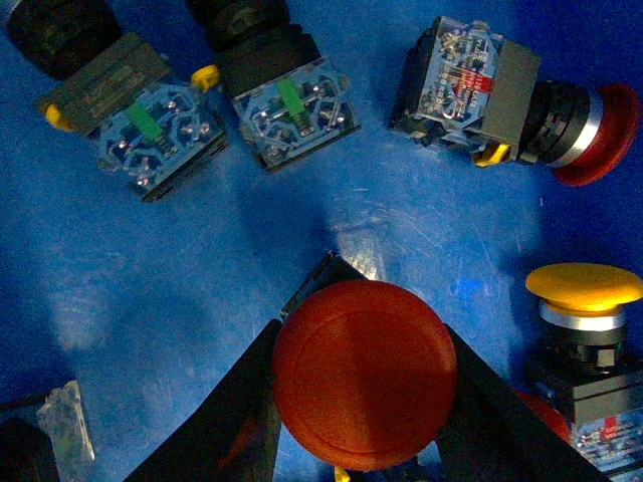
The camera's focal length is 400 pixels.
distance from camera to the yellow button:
14.4cm
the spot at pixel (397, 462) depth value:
7.8cm
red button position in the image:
(364, 397)
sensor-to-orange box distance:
orange box not found
